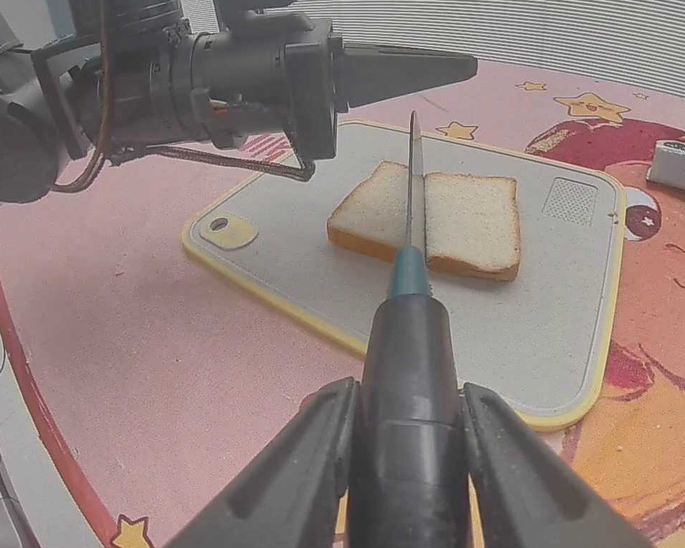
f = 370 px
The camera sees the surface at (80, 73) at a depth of 157 mm.
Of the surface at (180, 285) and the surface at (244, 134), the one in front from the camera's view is the surface at (244, 134).
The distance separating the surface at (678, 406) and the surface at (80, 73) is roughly 320 mm.
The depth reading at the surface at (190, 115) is 166 mm.
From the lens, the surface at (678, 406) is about 115 mm away.
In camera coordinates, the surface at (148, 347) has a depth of 190 mm.
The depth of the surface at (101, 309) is 214 mm.
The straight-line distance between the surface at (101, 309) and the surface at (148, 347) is 53 mm.
